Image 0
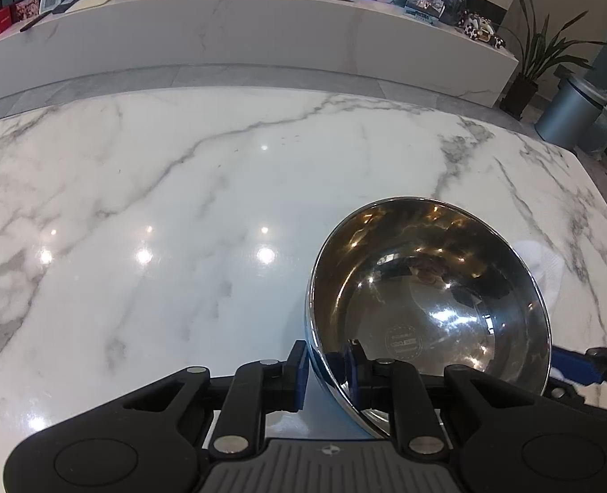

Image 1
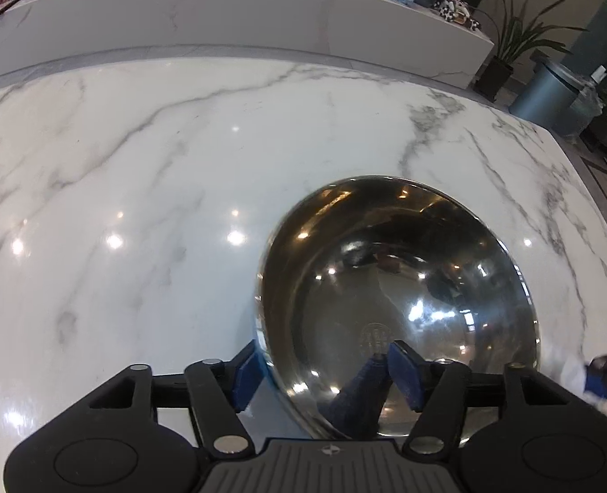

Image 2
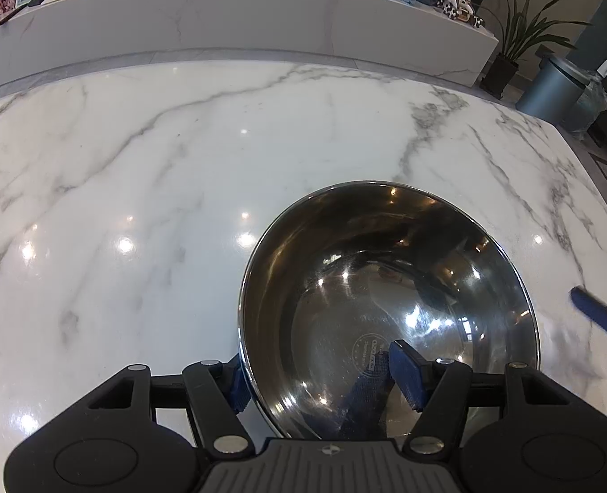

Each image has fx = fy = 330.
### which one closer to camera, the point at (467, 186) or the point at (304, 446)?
The point at (304, 446).

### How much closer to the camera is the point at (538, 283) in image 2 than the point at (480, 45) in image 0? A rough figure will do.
33 in.

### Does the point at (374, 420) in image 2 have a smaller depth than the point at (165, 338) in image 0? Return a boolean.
True

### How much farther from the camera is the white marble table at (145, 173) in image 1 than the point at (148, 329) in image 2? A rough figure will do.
2 in.

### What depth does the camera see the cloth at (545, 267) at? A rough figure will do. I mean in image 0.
~10 in.

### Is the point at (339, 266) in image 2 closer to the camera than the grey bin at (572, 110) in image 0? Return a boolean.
True

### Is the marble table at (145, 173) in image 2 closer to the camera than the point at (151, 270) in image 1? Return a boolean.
False

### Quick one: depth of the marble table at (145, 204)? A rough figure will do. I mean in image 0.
~9 in.

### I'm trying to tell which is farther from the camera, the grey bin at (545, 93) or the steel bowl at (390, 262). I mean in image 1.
The grey bin.

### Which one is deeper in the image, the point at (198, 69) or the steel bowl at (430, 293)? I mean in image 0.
The point at (198, 69).

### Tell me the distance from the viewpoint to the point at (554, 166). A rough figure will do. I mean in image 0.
~15 in.

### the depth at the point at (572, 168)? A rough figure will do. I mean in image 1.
~16 in.

